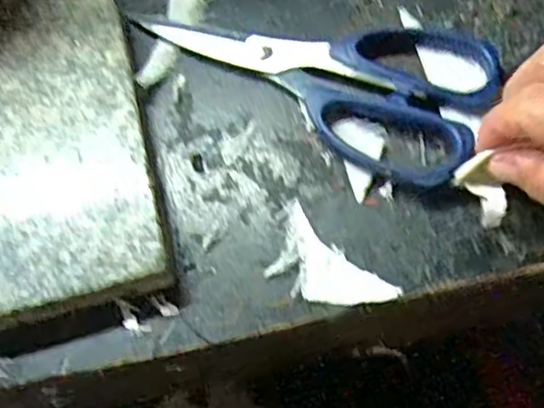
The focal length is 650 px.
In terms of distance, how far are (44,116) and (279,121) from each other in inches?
4.37

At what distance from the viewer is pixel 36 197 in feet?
0.933

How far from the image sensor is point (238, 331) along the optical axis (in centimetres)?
26.8

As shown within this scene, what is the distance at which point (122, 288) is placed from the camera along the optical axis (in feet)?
0.876

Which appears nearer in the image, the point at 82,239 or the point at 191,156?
the point at 82,239

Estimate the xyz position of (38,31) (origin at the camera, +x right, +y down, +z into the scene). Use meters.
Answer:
(-0.119, -0.088, 0.327)

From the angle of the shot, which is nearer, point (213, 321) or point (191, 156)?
point (213, 321)

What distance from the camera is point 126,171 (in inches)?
11.26

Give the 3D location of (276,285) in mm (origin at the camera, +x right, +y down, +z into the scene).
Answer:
(2, 34, 274)

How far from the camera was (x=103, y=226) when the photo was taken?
0.275 metres

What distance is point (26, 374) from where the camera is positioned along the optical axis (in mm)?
272

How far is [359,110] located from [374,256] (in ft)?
0.230

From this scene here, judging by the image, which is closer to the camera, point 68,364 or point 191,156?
point 68,364

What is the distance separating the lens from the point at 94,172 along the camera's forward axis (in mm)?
288

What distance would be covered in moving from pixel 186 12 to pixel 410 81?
126 millimetres

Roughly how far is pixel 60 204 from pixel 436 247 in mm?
163

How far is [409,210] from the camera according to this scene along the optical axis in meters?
0.281

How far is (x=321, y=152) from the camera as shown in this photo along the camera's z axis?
0.299 meters

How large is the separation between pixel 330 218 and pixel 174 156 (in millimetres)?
82

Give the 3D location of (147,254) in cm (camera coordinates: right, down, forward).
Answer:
(-5.2, 2.1, 26.8)

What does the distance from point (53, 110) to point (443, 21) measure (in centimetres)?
19.5
